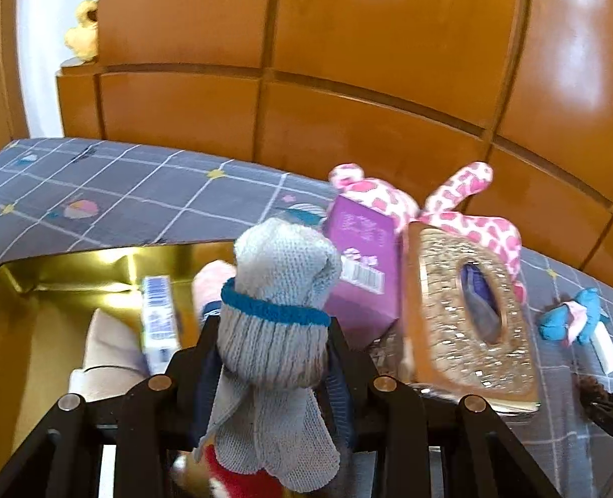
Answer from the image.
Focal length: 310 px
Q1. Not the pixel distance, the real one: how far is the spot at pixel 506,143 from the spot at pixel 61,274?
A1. 643 mm

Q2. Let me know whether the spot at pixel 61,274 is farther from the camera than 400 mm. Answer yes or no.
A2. No

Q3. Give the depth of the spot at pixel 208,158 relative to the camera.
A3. 498 mm

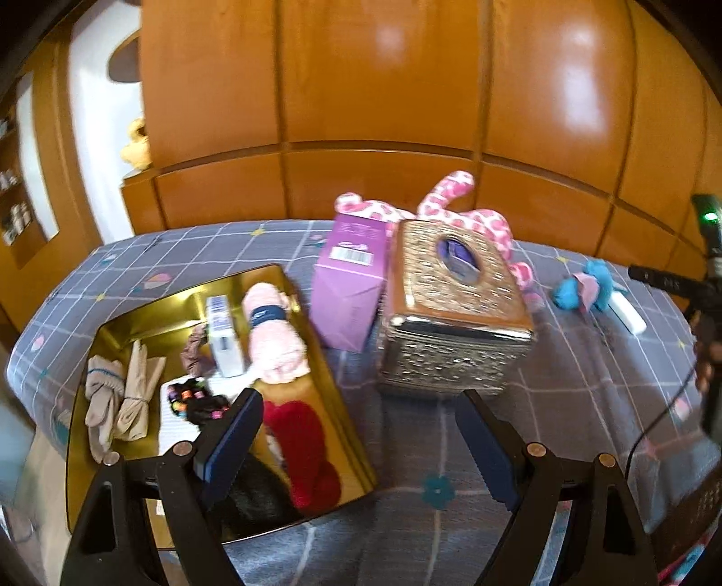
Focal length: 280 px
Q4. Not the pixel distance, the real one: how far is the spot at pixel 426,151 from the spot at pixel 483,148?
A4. 113 mm

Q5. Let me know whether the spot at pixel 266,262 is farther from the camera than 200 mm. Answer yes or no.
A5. Yes

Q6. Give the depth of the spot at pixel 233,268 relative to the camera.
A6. 407 mm

